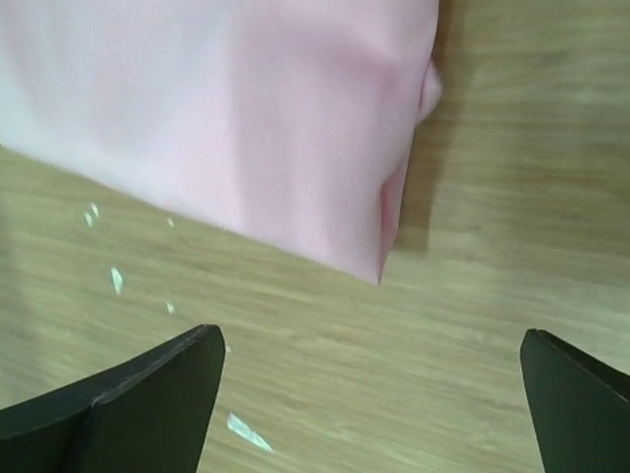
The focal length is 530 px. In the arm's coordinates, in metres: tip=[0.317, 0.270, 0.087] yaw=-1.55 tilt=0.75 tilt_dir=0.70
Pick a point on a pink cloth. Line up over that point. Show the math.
Pink cloth: pixel (249, 97)
Spot straight below the gripper: (466, 275)
Offset right in the image ~ -0.077 m
Offset up in the image ~ 0.069 m
Image right, in the arm's axes = (cos(yaw), sin(yaw)) = (cos(-1.55), sin(-1.55)) = (0.021, -1.000)
Image up, in the arm's axes = (-sin(yaw), cos(yaw)) = (1.000, 0.021)
Move = offset right * image right + offset up * image up = -0.077 * (0.021, -1.000) + 0.069 * (1.000, 0.021) = (0.067, 0.078) m
Goal = tip + move = (0.317, 0.270) + (0.067, 0.078) = (0.384, 0.348) m
Length of the move = sqrt(0.067**2 + 0.078**2) = 0.103 m
Lined up before the move (within 0.02 m)? 0.103 >= 0.02, so no
